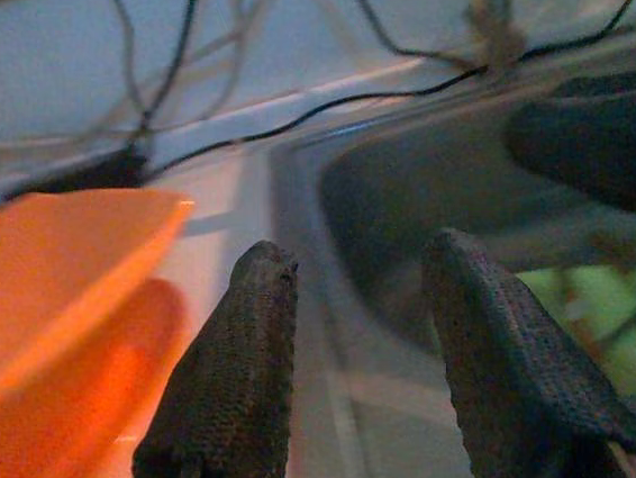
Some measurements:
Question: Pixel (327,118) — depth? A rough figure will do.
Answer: 20 inches, roughly.

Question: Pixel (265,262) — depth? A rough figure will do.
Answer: 4 inches, roughly.

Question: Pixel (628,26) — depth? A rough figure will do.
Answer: 20 inches, roughly.

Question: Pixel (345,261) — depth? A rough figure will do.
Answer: 10 inches, roughly.

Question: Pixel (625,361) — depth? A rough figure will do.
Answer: 14 inches, roughly.

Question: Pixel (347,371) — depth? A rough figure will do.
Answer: 7 inches, roughly.

